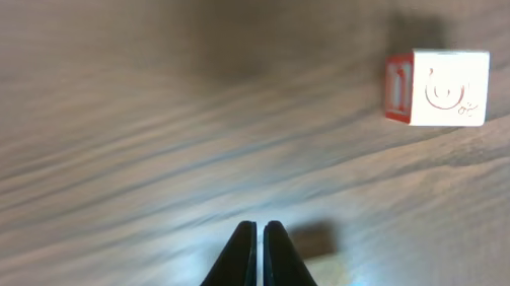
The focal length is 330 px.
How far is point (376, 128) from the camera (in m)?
0.166
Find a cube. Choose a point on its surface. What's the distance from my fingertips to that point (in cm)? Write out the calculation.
Where the fingertips would meet: pixel (254, 238), depth ≈ 9.5 cm
Cube: pixel (436, 79), depth ≈ 13.2 cm
Forward = object depth - fingertip depth = 13.2 - 9.5 = 3.7 cm
Right of the fingertips ≈ 7.3 cm
Down from the fingertips ≈ -5.1 cm
Distance = sqrt(forward^2 + right^2 + down^2) = sqrt(3.7^2 + 7.3^2 + (-5.1)^2) = 9.6 cm
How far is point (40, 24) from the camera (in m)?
0.161
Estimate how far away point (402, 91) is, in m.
0.144
